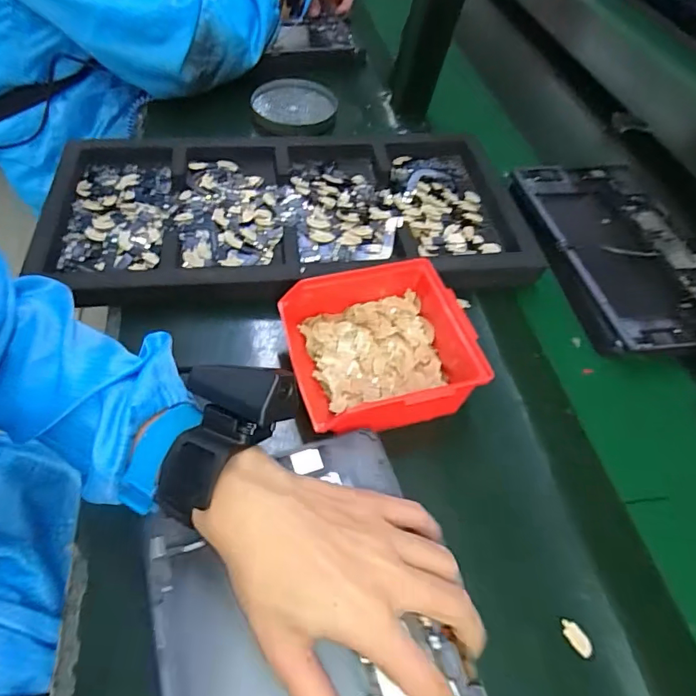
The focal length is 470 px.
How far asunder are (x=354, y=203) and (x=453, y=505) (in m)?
0.306

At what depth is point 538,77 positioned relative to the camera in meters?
0.734

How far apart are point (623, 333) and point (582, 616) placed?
0.771 ft

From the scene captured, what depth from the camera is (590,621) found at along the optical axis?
35.2 centimetres

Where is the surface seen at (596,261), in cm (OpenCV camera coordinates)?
(25.1, -9.4, 51.3)

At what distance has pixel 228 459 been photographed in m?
0.272

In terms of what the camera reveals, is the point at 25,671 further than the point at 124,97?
No

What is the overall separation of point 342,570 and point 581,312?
341 millimetres

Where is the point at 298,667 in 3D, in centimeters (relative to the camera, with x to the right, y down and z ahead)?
(-2.8, 16.0, 26.6)

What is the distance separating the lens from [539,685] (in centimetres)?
33.6

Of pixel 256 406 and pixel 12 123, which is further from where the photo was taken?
pixel 12 123

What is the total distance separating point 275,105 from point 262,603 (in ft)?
1.895

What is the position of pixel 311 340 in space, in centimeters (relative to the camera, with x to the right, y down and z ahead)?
(-3.4, -0.9, 40.8)

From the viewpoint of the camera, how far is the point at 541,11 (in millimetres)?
1216

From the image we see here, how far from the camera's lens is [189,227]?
0.453 m

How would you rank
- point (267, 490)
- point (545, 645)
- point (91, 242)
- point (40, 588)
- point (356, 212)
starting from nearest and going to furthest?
point (267, 490) → point (545, 645) → point (40, 588) → point (91, 242) → point (356, 212)

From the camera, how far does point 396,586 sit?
28.0 cm

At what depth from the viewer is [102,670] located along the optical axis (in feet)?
0.955

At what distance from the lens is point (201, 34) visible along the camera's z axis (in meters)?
0.521

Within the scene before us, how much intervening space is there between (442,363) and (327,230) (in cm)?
17.6

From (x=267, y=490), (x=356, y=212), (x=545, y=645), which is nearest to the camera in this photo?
(x=267, y=490)

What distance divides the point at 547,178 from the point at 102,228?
502 mm

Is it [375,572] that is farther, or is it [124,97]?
[124,97]
